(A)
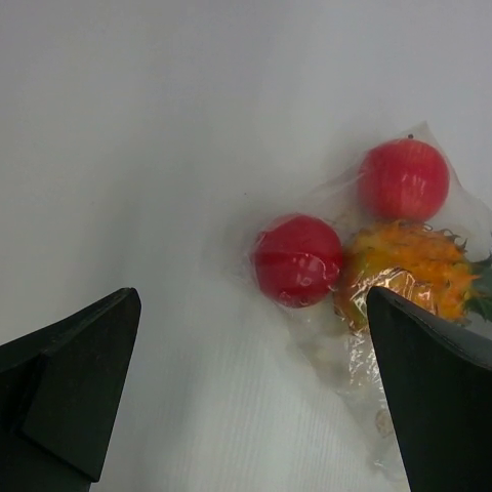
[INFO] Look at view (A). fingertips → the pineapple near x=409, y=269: 7 inches
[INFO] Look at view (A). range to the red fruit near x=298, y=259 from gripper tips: 6 inches
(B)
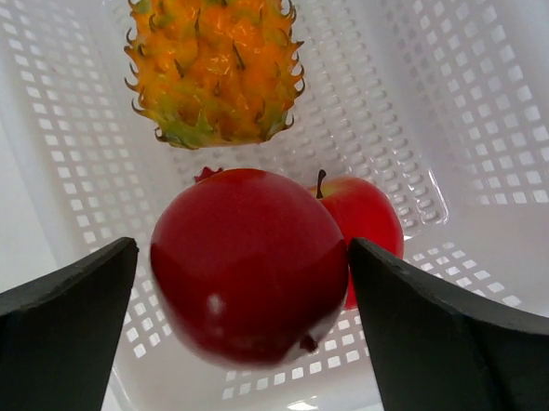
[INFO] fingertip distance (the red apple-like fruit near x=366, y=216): 3 inches
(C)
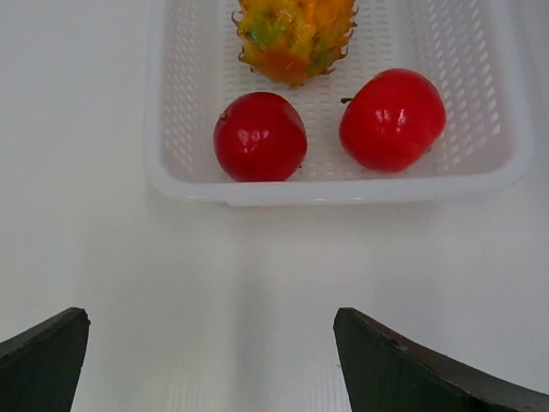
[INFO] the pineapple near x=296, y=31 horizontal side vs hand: right
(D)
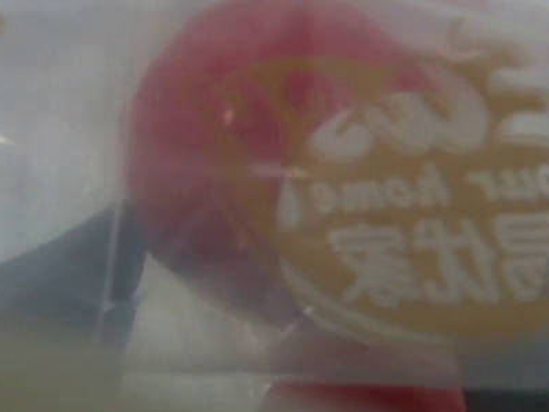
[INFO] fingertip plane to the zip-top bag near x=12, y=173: 1 inch
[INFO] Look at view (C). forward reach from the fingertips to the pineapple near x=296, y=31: 11 inches
